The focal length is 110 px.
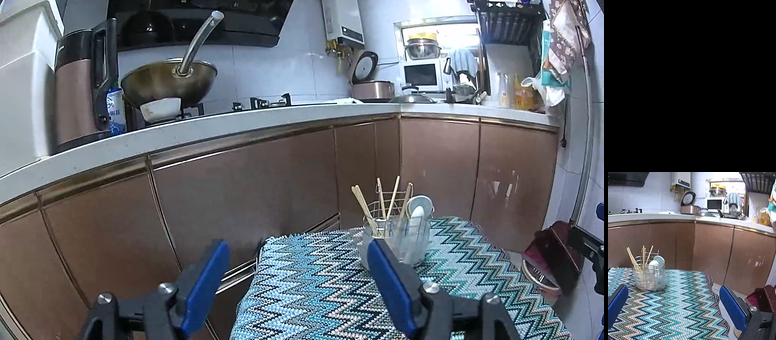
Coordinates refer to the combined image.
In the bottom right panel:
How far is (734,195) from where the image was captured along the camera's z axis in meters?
1.12

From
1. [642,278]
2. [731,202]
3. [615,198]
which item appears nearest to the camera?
[642,278]

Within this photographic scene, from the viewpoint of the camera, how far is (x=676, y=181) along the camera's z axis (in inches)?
51.38

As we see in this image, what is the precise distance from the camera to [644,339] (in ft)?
0.69

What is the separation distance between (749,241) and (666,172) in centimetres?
147.5

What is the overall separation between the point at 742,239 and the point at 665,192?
1.23m

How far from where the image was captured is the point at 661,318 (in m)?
0.30

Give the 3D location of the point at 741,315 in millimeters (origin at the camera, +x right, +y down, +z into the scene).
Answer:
(44, 50, 74)

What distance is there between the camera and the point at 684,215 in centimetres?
99.3

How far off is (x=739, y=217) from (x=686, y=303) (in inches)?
47.73

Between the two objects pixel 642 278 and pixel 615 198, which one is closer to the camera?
pixel 642 278

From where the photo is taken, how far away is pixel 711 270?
121.0cm

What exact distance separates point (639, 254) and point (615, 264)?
19.8cm

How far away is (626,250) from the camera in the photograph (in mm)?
613

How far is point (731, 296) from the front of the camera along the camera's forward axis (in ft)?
0.32

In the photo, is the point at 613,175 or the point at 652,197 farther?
the point at 652,197

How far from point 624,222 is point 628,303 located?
48.7cm

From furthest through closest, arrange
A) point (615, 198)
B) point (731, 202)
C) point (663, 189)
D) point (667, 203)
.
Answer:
point (667, 203) → point (663, 189) → point (731, 202) → point (615, 198)

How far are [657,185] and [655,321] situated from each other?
1.55m

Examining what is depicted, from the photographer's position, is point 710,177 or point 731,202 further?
point 710,177

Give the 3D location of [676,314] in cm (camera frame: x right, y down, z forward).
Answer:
(-4.5, 20.2, 32.7)

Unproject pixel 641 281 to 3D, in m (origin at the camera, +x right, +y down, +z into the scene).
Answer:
(-0.213, 0.111, 0.410)

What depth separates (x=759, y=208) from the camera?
1117 mm
